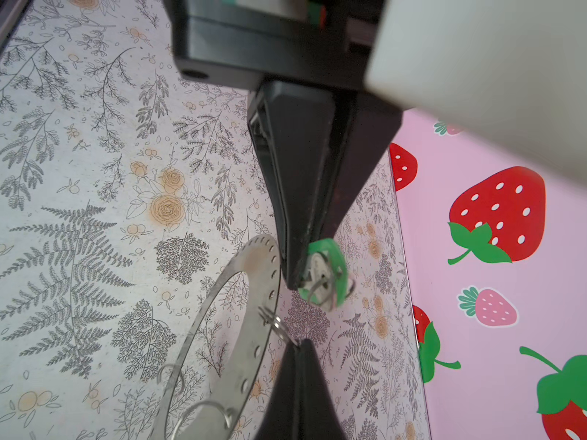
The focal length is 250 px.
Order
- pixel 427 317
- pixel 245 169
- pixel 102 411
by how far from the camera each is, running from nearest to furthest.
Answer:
pixel 102 411 < pixel 245 169 < pixel 427 317

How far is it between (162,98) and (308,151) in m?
0.362

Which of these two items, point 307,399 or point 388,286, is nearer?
point 307,399

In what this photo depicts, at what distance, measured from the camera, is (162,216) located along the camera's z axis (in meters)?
0.312

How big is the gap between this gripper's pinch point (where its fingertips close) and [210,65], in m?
0.095

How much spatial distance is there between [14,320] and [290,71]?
31.0cm

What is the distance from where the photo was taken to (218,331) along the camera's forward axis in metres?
0.314

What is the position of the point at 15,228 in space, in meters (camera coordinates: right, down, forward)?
(-0.259, 0.007, 0.237)

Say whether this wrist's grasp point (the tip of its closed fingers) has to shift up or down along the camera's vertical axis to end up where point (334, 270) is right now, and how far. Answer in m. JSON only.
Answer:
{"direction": "up", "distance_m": 0.033}

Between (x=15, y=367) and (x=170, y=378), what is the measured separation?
0.403 feet

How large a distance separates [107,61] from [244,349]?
15.54 inches

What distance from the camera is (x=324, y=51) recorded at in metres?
0.070

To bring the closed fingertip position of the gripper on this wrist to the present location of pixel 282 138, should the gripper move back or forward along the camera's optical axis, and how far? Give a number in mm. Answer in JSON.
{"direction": "back", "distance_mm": 19}

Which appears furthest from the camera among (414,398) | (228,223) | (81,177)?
(414,398)

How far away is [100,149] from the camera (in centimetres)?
29.3

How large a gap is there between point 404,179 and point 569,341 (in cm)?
43.6

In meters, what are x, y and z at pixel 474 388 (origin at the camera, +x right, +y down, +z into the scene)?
(0.349, 0.303, 0.470)

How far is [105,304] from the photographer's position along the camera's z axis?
0.259 m

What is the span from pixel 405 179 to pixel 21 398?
0.754 m

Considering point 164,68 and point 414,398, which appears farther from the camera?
point 414,398

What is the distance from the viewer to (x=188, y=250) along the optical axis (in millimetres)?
319

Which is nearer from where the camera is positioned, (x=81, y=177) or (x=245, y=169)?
(x=81, y=177)

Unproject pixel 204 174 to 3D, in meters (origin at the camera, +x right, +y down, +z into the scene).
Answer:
(-0.128, -0.062, 0.359)

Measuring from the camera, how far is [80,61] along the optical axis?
0.999 feet

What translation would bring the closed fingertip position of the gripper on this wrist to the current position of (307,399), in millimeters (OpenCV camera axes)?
(2, -4, -29)

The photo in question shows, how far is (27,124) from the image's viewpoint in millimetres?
261

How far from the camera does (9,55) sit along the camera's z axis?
0.268 m
